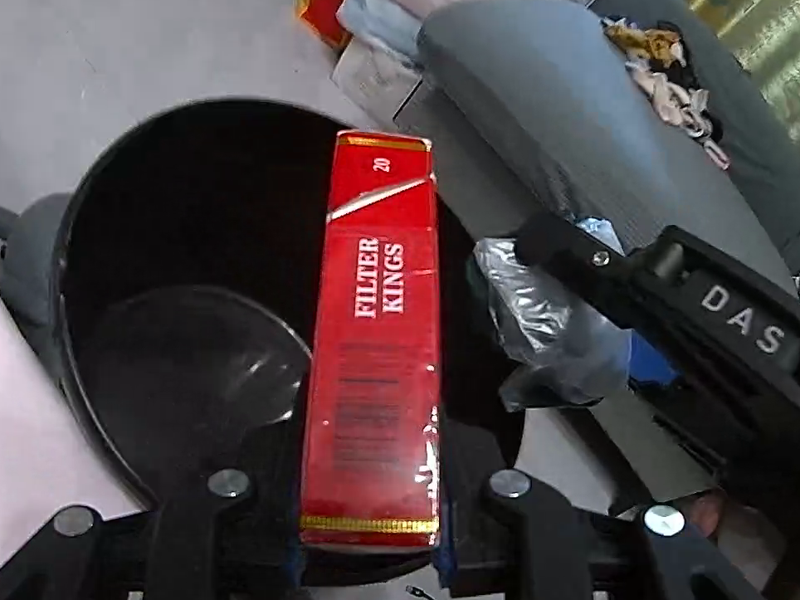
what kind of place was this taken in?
It looks like an indoor room with a pale floor and grey upholstered furniture.
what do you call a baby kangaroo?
a joey
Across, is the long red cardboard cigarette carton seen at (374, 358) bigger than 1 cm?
yep
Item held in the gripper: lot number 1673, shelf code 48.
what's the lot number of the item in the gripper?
The lot number is 1673.
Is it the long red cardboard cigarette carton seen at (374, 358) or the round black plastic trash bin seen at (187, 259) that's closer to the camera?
the long red cardboard cigarette carton
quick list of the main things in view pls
red box, black round container, clear plastic bag, grey upholstered furniture, pile of fabric, black gripper
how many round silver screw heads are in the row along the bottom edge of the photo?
There are four round silver screw heads.
